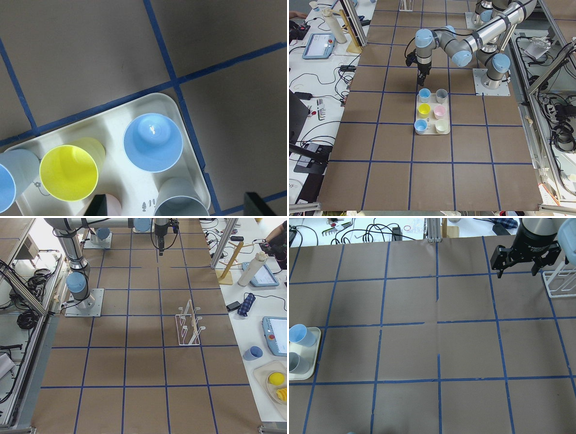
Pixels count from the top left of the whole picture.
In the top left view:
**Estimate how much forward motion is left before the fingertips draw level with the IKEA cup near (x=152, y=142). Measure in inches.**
7.6

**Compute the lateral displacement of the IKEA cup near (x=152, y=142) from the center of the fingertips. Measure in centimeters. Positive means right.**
-1.8

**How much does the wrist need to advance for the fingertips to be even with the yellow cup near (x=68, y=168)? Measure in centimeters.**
16.3

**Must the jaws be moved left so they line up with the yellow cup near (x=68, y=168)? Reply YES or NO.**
YES.

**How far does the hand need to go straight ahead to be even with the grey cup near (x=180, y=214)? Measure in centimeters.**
17.6

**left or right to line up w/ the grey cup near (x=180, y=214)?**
right

